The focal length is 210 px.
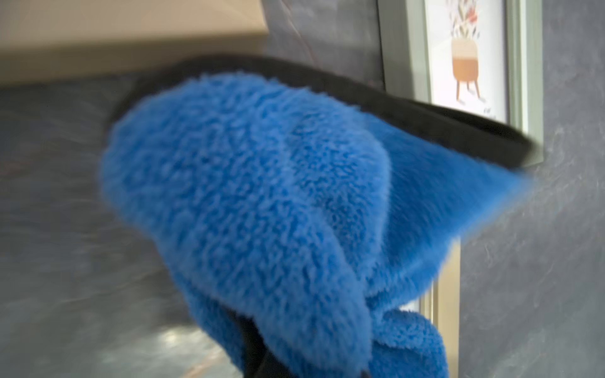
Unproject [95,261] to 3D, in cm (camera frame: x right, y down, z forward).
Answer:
(-8.5, 2.9, 8.6)

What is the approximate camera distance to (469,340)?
19.0cm

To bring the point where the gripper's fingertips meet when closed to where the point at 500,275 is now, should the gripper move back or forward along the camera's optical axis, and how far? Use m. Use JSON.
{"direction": "forward", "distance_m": 0.107}

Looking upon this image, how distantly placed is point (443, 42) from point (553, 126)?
0.20 metres

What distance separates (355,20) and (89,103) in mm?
132

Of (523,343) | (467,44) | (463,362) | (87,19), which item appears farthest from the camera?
(523,343)

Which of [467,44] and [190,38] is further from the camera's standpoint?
[467,44]

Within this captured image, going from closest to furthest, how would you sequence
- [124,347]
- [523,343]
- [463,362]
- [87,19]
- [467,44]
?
[87,19] → [124,347] → [467,44] → [463,362] → [523,343]

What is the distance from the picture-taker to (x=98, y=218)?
85 millimetres

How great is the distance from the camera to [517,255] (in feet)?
0.69

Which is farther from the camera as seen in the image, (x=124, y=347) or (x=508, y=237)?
(x=508, y=237)

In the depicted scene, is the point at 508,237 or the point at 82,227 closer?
the point at 82,227

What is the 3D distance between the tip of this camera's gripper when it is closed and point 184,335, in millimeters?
59

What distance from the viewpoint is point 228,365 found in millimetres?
109

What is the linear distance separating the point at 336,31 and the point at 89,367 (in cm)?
18.6

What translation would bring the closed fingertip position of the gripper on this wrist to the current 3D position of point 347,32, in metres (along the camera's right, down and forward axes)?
(0.024, -0.131, 0.024)

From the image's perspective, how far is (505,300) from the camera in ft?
0.69

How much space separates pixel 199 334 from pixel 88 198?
0.07m

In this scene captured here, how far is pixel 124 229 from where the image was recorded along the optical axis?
0.09 meters

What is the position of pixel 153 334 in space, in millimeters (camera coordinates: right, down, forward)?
(-68, 63, 95)

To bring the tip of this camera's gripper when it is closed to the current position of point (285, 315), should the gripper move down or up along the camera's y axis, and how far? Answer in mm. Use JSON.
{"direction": "up", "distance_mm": 24}

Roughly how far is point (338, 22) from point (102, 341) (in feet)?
0.59

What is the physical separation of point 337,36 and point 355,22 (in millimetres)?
15

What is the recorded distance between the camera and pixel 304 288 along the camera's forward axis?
4.7 centimetres

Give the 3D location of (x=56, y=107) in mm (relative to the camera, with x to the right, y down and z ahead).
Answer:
(-91, -27, 78)

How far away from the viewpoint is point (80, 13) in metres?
0.07

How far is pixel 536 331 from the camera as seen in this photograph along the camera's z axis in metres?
0.24
